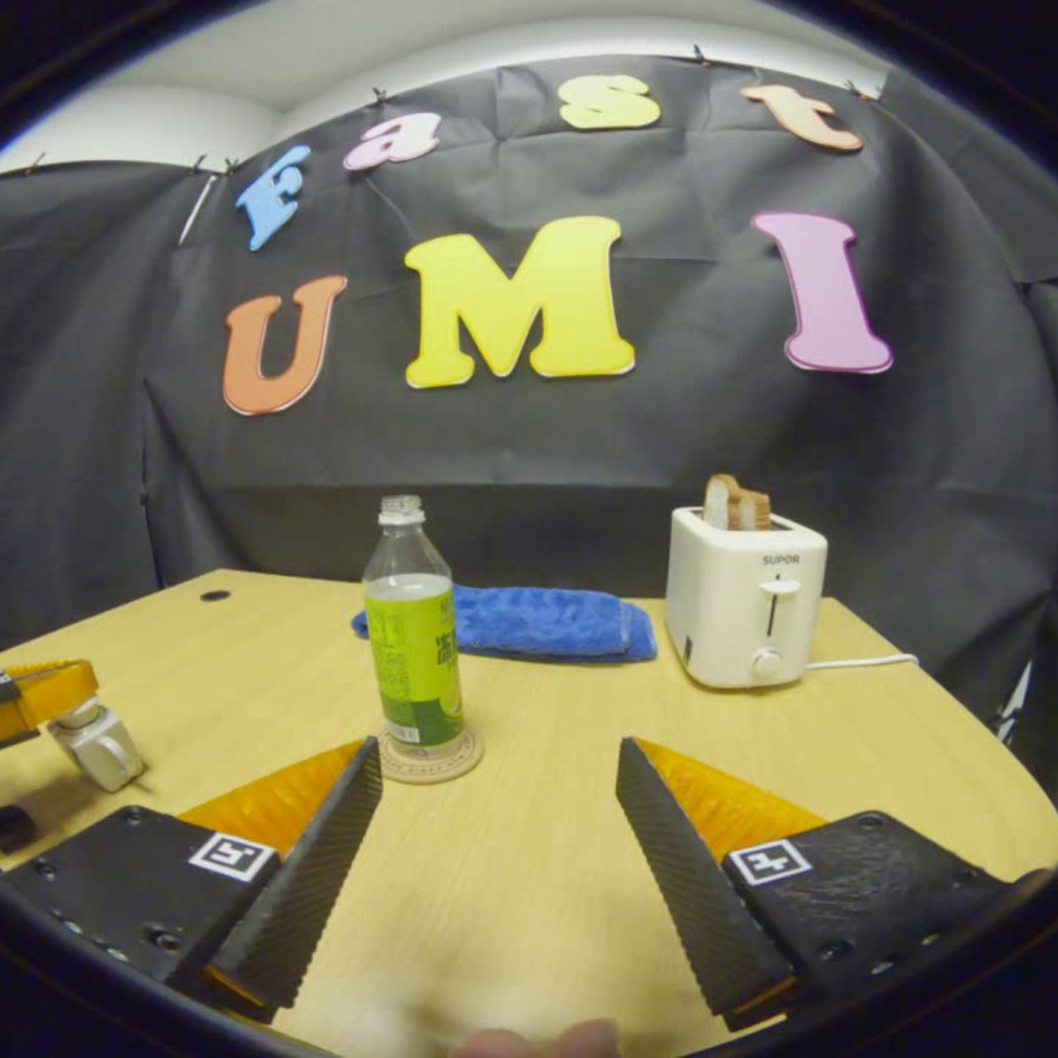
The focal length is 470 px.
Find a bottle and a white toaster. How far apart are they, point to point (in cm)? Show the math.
Bottle: pixel (404, 578), depth ≈ 28.7 cm
White toaster: pixel (744, 570), depth ≈ 36.9 cm
Offset in the image plane ≈ 26.8 cm
Depth offset = 36.9 − 28.7 = 8.2 cm
Total distance = √(offset in the image plane² + depth offset²) = √(26.8² + 8.2²) = 28.0 cm
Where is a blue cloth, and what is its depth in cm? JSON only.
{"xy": [515, 622], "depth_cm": 55.0}
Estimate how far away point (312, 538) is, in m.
0.86
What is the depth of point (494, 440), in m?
0.70
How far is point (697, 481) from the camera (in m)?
0.60
